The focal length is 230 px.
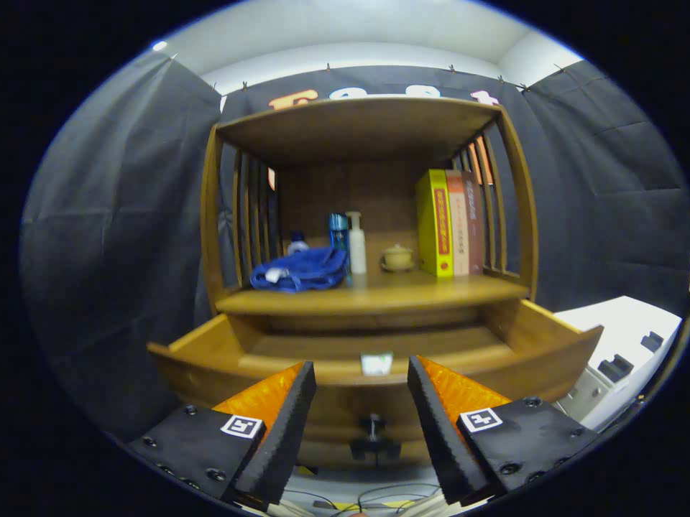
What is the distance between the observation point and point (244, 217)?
1.745 ft

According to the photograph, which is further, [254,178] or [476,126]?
[254,178]

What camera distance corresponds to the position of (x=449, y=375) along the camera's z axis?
0.344ft

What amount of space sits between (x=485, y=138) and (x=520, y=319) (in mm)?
454

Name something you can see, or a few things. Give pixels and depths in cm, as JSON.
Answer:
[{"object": "countertop", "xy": [389, 295], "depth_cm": 39.9}, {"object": "small lidded pot", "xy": [397, 257], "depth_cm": 62.3}, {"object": "white pump bottle", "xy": [356, 244], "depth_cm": 66.0}, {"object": "wooden top shelf", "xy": [360, 118], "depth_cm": 39.3}, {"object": "blue cloth", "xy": [301, 268], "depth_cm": 48.4}]

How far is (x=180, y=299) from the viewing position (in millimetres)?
696

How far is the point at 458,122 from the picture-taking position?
37.4 centimetres

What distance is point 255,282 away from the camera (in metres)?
0.486

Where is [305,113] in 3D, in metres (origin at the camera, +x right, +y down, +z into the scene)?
(-0.082, -0.320, 0.356)

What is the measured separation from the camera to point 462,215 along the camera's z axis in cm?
48.8

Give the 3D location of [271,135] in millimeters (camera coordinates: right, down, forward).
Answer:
(-171, -318, 431)

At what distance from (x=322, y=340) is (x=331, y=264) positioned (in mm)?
187

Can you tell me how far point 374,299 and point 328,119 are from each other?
414 mm

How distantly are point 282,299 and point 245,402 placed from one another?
33.7cm

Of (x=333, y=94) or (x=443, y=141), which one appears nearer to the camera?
(x=443, y=141)

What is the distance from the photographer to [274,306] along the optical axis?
36.7 centimetres

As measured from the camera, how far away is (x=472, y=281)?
0.429 m

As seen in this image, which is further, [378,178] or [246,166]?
[378,178]
